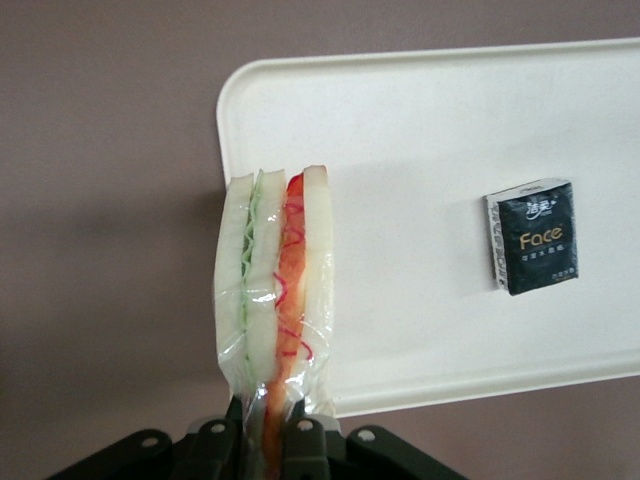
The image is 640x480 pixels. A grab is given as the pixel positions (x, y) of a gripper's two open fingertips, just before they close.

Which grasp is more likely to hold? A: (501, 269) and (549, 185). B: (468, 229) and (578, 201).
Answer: B

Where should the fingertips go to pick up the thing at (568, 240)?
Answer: [[470, 227], [576, 216]]

